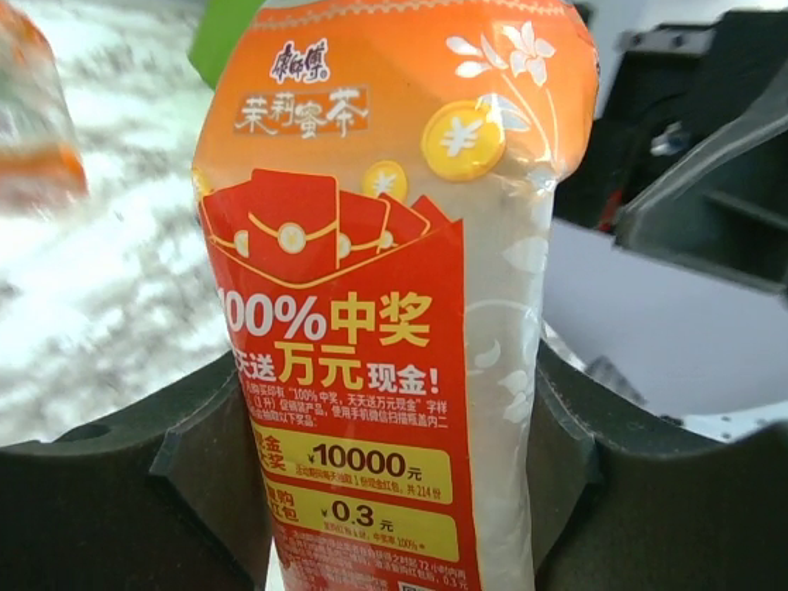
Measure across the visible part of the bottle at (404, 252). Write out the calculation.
Real span ≈ 5.3 cm
Endpoints: (204, 227), (543, 270)
Span in pixels = √((543 − 204)² + (270 − 227)²) = 342 px
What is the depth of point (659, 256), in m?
0.159
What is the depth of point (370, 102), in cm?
7.7
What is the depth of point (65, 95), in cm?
50.5
